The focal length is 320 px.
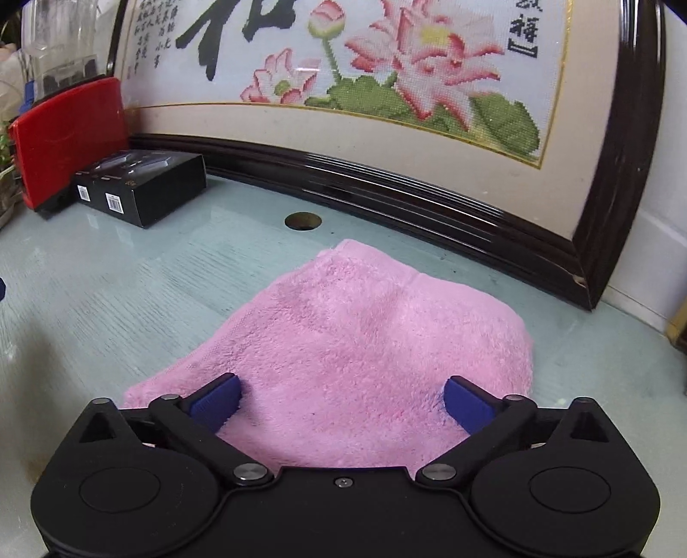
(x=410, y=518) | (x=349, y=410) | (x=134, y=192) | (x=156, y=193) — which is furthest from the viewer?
(x=156, y=193)

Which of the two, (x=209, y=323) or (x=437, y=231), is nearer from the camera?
(x=209, y=323)

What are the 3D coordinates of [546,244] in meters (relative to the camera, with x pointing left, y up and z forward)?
(-0.160, 0.046, 0.218)

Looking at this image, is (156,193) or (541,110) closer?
(541,110)

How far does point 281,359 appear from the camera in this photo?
0.142 metres

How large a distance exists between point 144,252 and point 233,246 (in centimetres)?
8.8

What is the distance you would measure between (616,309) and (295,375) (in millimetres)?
303

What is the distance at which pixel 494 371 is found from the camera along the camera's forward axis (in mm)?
138

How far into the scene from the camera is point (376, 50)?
220mm

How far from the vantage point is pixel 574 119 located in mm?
170

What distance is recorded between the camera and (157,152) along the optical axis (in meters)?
0.319

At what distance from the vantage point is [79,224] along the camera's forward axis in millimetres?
285

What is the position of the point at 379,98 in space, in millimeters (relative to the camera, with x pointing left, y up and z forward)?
(-30, 178, 241)

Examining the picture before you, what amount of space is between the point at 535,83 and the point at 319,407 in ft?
0.879

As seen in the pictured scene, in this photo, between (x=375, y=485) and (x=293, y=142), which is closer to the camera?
(x=375, y=485)

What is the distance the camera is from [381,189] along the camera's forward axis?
0.270m

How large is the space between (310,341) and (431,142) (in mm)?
195

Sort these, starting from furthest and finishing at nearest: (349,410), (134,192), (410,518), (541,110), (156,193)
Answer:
(156,193)
(134,192)
(541,110)
(349,410)
(410,518)

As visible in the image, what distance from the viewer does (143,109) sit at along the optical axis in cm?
38.4

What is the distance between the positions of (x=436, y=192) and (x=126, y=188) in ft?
0.945

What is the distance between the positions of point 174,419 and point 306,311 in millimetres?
98

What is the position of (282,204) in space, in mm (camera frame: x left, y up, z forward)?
(65, 99, 315)

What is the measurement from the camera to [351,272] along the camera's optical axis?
0.187m
